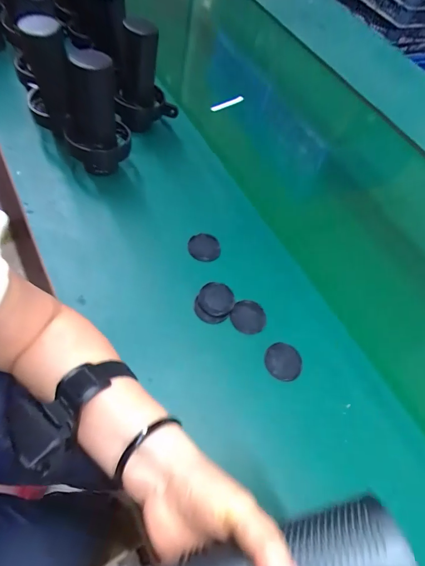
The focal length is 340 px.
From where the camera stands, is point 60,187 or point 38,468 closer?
point 38,468

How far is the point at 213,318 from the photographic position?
0.464m

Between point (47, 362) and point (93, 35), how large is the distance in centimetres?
64.7

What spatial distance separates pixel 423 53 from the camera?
176.8cm

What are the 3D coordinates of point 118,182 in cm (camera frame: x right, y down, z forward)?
(-15.7, -16.8, 56.0)

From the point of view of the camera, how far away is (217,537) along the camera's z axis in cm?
20.7

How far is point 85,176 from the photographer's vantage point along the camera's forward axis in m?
0.552

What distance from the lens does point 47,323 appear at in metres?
0.326

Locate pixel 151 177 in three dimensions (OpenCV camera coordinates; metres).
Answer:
(-0.104, -0.179, 0.571)

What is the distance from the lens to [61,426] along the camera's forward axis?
266 millimetres

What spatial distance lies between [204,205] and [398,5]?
1.868 metres

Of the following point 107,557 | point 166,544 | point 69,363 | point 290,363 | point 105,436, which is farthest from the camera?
point 107,557

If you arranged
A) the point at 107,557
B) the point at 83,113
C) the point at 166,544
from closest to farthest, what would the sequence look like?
the point at 166,544, the point at 83,113, the point at 107,557

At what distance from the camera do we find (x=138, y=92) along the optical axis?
0.641 metres

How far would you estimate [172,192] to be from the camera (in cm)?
55.2

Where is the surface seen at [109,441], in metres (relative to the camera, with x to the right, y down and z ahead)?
(-0.079, 0.122, 0.259)

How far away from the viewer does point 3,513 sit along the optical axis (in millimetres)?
484

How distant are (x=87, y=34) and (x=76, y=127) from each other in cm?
26.0

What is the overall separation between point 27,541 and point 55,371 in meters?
0.373

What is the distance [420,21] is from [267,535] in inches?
87.79

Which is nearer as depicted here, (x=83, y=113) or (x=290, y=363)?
(x=290, y=363)

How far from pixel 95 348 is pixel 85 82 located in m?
0.367
